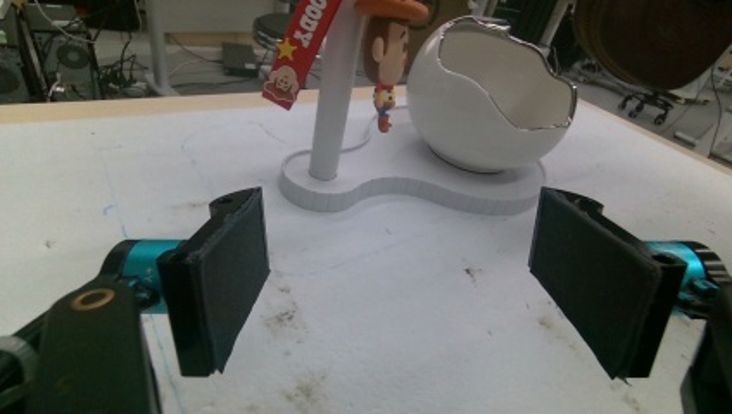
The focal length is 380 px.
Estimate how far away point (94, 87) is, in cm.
133.5
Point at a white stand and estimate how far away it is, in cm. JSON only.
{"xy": [415, 185], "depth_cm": 29.0}
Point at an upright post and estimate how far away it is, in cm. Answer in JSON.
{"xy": [332, 95], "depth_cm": 23.0}
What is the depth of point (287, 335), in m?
0.18
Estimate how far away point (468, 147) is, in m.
0.28
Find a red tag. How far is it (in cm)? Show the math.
Pixel: (297, 52)
Opposite edges: (279, 39), (314, 55)
Size in the image = √((314 − 279)² + (55 − 39)²) = 38 px
True size ≈ 1.9 cm
Distance = focal length × true size ÷ size in the image = 380 × 1.9 ÷ 38 = 19.0 cm
